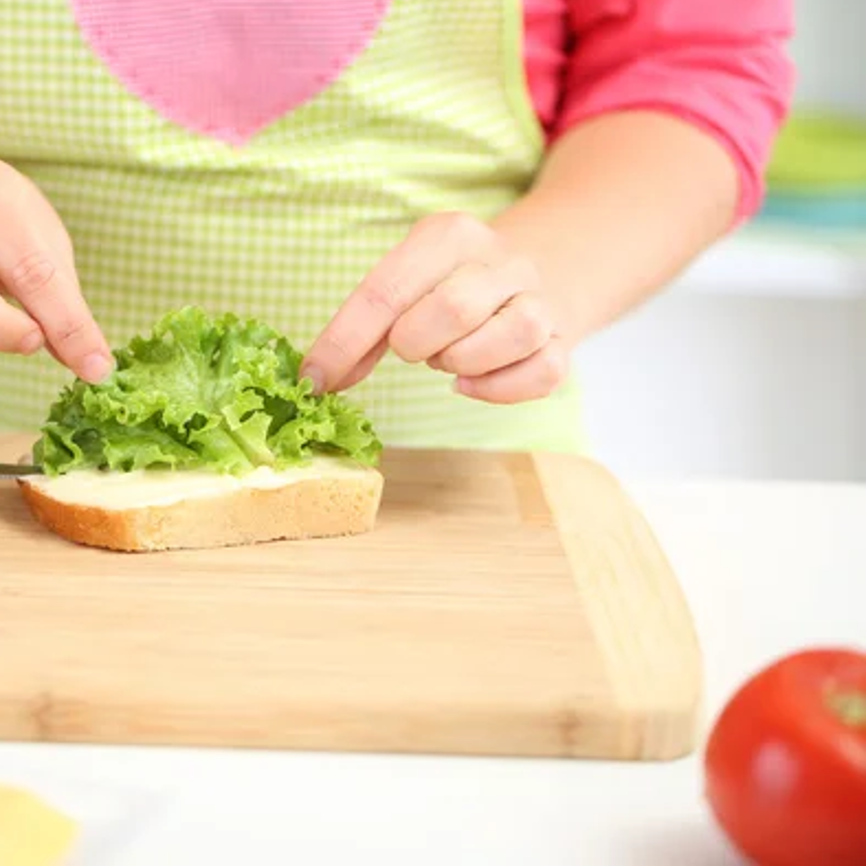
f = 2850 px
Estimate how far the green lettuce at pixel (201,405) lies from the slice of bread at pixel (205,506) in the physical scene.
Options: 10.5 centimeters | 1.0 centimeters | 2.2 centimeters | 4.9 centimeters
4.9 centimeters
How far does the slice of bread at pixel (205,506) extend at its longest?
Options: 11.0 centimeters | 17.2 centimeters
11.0 centimeters
